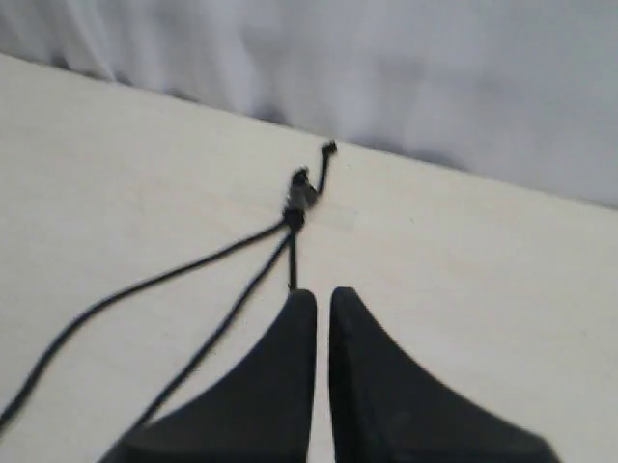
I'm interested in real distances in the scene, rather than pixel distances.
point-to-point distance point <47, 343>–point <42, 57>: 46.0 cm.
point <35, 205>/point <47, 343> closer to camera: Point <47, 343>.
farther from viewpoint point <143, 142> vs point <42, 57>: Point <42, 57>.
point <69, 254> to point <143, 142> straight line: 17.2 cm.
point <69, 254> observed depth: 45.8 cm.
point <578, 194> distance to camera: 52.0 cm.
